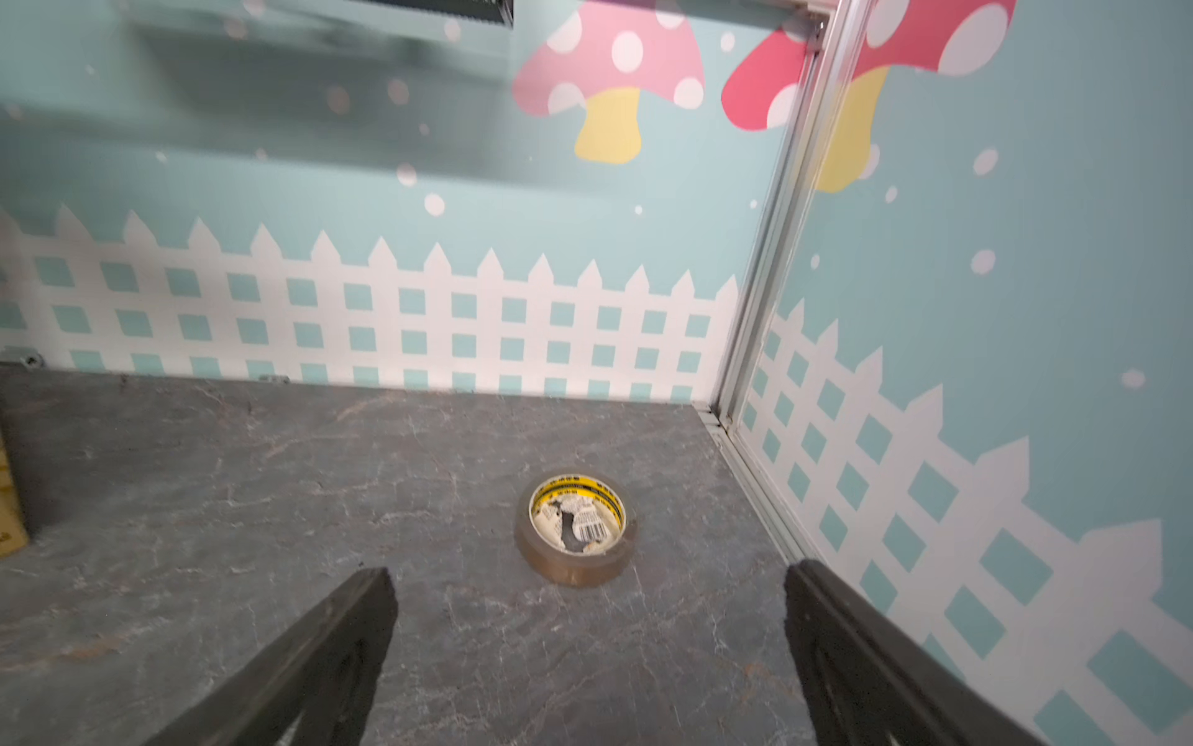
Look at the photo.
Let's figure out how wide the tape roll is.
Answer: 9.9 centimeters
